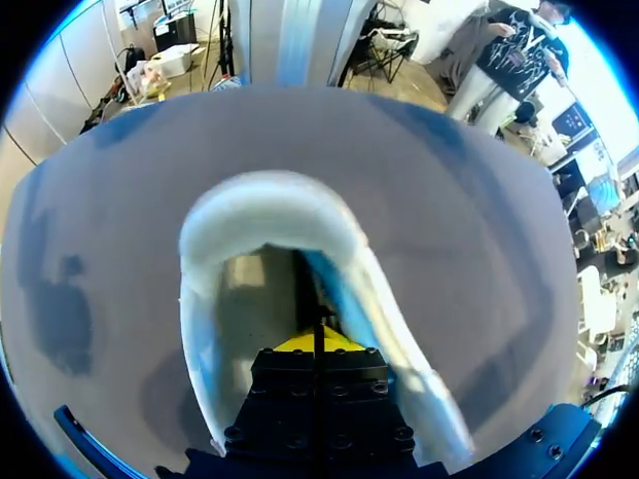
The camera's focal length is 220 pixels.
Which is further off, the spot at (298, 273) or the spot at (399, 227)?
spot at (399, 227)
What's the depth of the spot at (439, 298) in this frame (centimetres)? Digits only.
17.2
the spot at (246, 268) further than 6.1 cm from cam
yep
Estimate the camera's range to the spot at (271, 99). Give it in centimetres. Digits only.
21.3
distance camera the spot at (452, 249)
Give it in centimetres. Digits only.
19.1
What's the straight distance from the spot at (439, 298) over to the spot at (399, 227) (centimetres)? Digits only.
7.6
Is the spot at (371, 204) more distant from the camera than 47 cm?
nope
